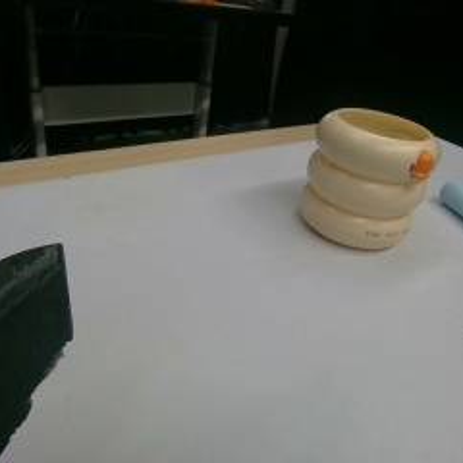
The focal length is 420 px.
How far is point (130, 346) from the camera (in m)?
0.231
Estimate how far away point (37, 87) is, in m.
1.450
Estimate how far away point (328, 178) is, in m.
0.340
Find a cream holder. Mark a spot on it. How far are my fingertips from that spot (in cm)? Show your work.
Where the fingertips would meet: at (275, 255), depth ≈ 11.2 cm
Cream holder: at (375, 159), depth ≈ 31.3 cm
Ahead = object depth − fingertip depth = 31.3 − 11.2 = 20.1 cm
Right of the fingertips ≈ 9.4 cm
Down from the fingertips ≈ -6.0 cm
Total distance = √(ahead² + right² + down²) = √(20.1² + 9.4² + (-6.0)²) = 23.0 cm
